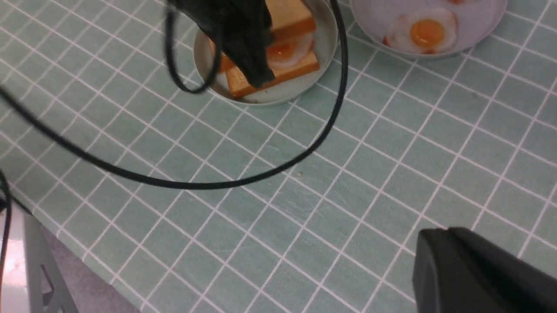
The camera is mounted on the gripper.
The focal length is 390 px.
Pixel [390, 220] has a depth from the camera of 419 millimetres.
From where the picture was taken, pixel [129, 122] is about 517 millimetres away.
Relative to the camera, pixel [132, 152] is deeper than pixel [493, 298] by 419 millimetres.
The z-distance from the camera to pixel [243, 154] is 475 millimetres.
